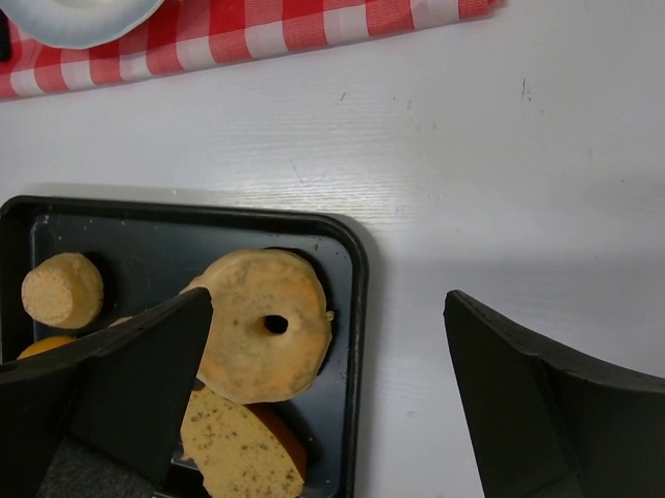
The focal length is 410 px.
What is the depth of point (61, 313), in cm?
32.5
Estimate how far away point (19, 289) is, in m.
0.37
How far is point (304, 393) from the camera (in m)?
0.31
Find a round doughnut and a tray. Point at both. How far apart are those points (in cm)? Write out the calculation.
Round doughnut: pixel (268, 337), depth ≈ 27.8 cm
Tray: pixel (147, 248), depth ≈ 33.6 cm
Gap across the image ≈ 12.7 cm
Depth gap = 33.6 − 27.8 = 5.8 cm
Total distance = √(gap across the image² + depth gap²) = √(12.7² + 5.8²) = 14.0 cm
